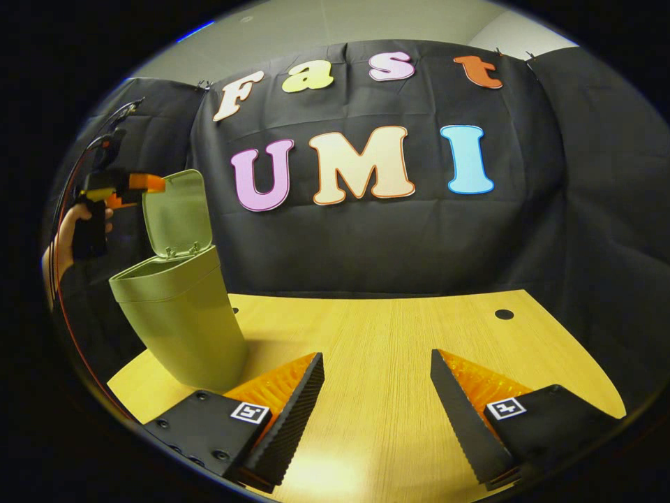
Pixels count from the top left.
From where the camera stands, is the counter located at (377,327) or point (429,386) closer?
Point (429,386).
